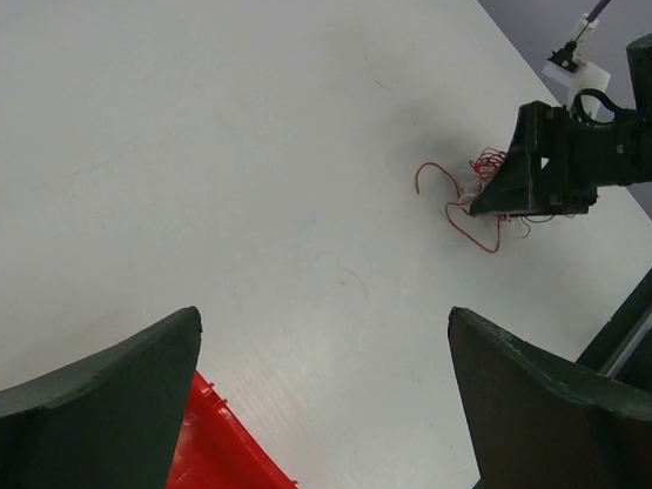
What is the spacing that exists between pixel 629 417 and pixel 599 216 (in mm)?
685

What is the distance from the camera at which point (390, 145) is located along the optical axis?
556 mm

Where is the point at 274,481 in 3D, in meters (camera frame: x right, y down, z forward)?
(-0.035, 0.159, 0.303)

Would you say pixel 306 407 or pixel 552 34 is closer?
pixel 306 407

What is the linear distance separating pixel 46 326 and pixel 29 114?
195 mm

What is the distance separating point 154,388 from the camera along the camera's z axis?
4.30 inches

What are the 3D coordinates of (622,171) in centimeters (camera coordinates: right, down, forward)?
(25.9, -6.4, 40.2)

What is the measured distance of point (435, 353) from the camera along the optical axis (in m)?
0.47

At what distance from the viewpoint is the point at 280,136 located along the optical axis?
1.648ft

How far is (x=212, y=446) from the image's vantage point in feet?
1.17

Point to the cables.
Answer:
(489,161)

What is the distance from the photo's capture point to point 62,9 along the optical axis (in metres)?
0.47

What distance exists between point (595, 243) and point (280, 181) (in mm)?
443

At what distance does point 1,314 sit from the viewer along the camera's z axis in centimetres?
34.5

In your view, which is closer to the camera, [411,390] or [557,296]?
[411,390]

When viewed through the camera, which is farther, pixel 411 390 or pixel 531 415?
pixel 411 390

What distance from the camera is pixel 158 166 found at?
1.440 feet

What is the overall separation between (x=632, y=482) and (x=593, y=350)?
1.887ft
